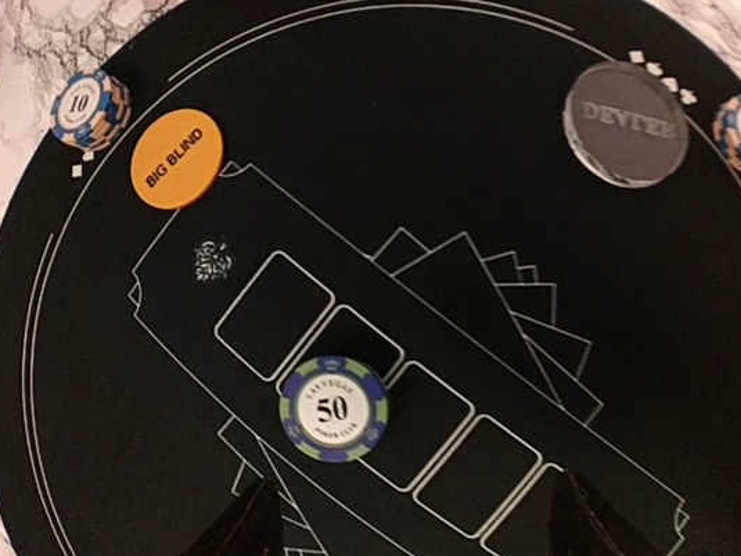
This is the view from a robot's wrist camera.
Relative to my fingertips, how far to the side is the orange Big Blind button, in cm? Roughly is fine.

With respect to the gripper tips, the lateral displacement of the orange Big Blind button is 11 cm to the left.

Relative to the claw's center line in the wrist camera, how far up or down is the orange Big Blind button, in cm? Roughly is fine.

The up/down move of the end effector in its own frame that lines it up with the orange Big Blind button is 5 cm up.

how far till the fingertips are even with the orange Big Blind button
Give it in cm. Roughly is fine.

Along the tool axis, the orange Big Blind button sits beyond the tool tip by 14 cm.

